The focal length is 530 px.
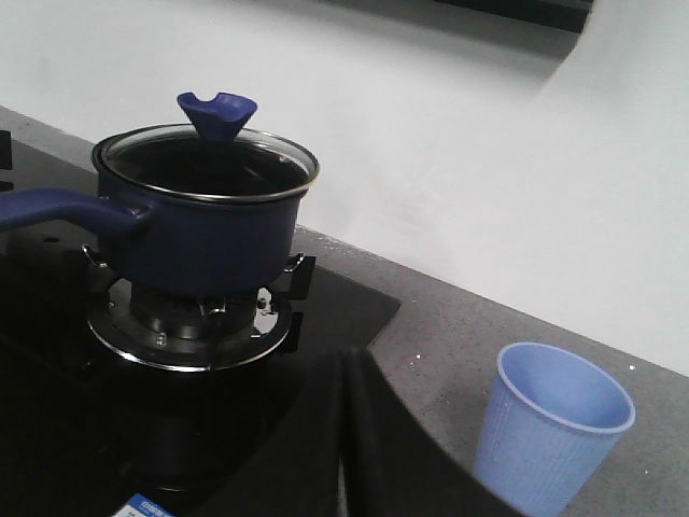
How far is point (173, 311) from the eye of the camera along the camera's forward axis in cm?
42.2

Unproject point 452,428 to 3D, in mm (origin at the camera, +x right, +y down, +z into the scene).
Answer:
(83, 145, 425)

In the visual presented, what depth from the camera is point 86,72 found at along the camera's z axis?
0.80 metres

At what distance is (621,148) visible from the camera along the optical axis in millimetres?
516

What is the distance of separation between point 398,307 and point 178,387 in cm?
25.0

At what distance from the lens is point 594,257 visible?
570 millimetres

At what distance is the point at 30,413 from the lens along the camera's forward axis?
1.153ft

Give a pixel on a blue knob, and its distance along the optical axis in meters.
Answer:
(218, 113), 0.404 meters

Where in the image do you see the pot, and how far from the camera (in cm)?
[206,226], 36.9 cm

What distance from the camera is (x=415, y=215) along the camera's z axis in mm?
640

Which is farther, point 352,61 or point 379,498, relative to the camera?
point 352,61

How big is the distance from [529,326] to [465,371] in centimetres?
13.2

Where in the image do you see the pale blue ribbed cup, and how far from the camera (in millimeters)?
(549, 436), 298 millimeters

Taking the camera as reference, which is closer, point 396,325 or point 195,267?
point 195,267

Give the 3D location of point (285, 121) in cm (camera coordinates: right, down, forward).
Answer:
(-8.1, -16.1, 67.5)

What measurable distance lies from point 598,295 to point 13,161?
0.74m

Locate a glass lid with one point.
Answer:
(206, 162)

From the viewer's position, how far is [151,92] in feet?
2.50

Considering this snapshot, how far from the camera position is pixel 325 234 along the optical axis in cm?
70.8

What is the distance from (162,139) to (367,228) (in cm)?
30.6

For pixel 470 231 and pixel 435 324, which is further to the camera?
pixel 470 231
